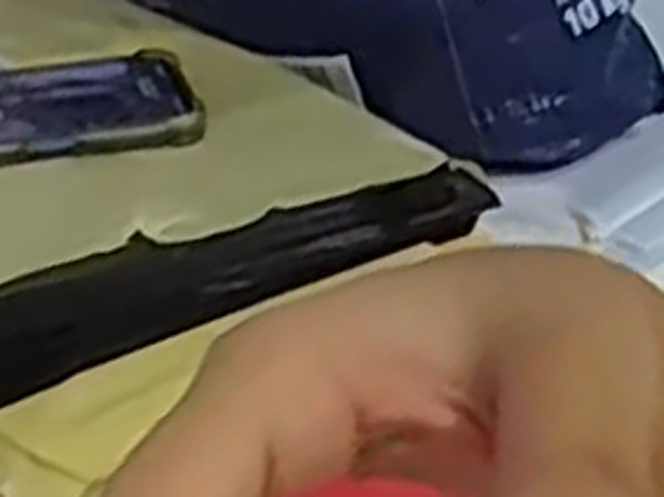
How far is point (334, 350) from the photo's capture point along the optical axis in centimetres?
20.8

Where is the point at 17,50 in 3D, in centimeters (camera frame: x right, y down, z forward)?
(-15.2, -9.5, 74.0)

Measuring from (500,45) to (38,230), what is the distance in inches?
9.64

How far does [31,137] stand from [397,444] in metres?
0.431

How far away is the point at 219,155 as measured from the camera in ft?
1.996

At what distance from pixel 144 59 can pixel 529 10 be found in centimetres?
17.3

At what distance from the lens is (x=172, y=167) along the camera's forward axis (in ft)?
1.958

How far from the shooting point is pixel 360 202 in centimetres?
57.2

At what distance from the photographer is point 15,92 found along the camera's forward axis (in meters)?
0.665

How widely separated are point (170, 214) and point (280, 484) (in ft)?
1.196

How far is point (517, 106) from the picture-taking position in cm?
70.1

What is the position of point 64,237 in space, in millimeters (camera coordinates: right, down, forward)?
(-95, -4, 540)

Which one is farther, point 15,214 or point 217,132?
point 217,132

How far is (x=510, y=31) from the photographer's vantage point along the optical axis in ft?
2.261

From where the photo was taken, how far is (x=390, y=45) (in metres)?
0.678

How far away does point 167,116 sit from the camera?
0.634 metres

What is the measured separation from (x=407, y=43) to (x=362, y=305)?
0.471 metres

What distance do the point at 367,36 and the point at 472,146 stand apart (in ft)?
0.231

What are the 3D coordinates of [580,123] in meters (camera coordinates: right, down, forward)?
(0.115, -0.058, 0.713)
